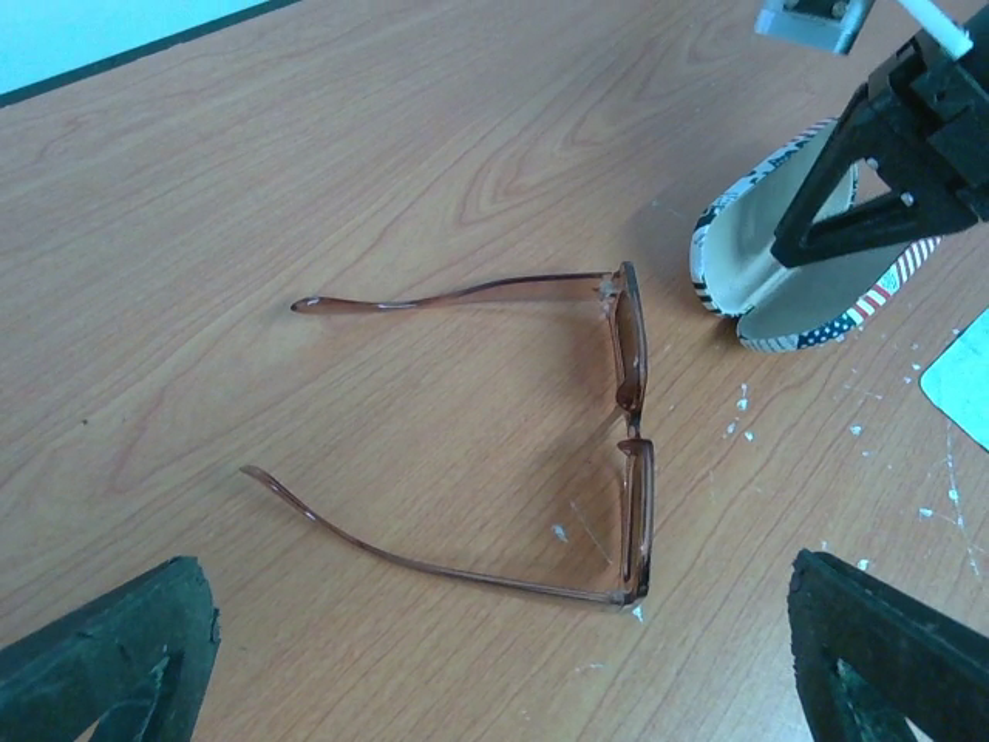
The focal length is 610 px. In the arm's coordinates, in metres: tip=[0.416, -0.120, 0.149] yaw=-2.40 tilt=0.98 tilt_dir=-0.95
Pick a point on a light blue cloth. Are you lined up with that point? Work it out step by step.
Light blue cloth: pixel (955, 382)
Spot straight below the gripper: (431, 672)
Error right in the image ≈ 0.274 m
Error up in the image ≈ 0.144 m
Image right, in the arm's axes = (cos(yaw), sin(yaw)) = (cos(-2.40), sin(-2.40)) = (-0.737, -0.675)
Image up, in the arm's axes = (-sin(yaw), cos(yaw)) = (0.675, -0.737)
Move = error right * image right + error up * image up = 0.274 * (-0.737, -0.675) + 0.144 * (0.675, -0.737) = (-0.105, -0.291) m
Goal = tip + move = (0.416, -0.120) + (-0.105, -0.291) = (0.311, -0.411) m
Distance to move = sqrt((-0.105)^2 + (-0.291)^2) = 0.309 m
Lined up (within 0.02 m)? 0.309 >= 0.02, so no
